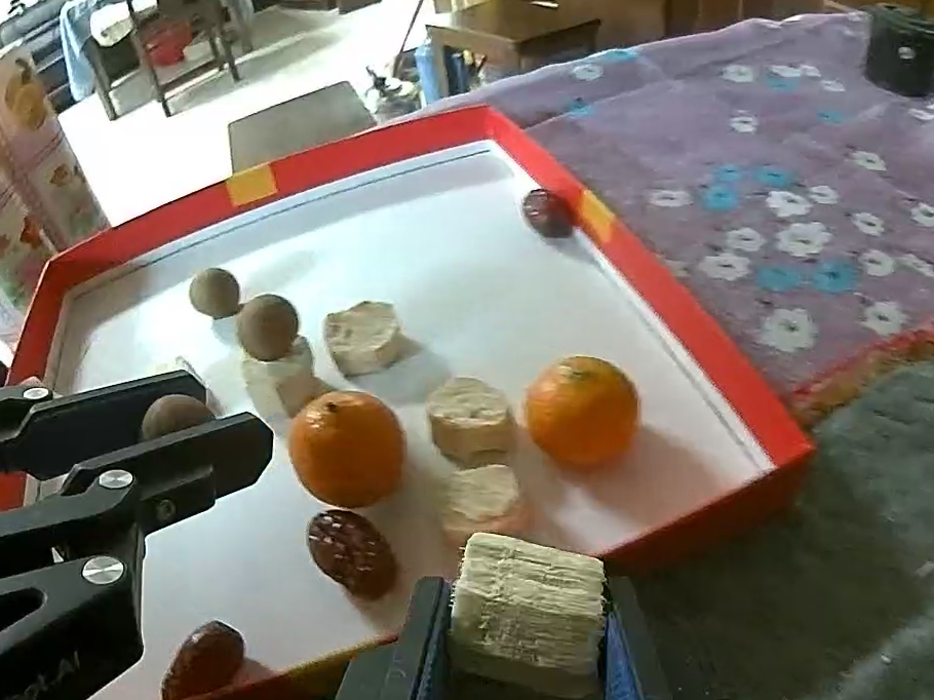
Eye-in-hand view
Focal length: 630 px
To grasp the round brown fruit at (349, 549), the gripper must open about 2.0 centimeters.
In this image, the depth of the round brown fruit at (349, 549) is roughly 16.9 centimeters.
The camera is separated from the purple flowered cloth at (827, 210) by 28.1 centimeters.
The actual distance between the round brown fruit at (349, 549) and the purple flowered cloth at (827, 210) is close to 27.7 centimeters.
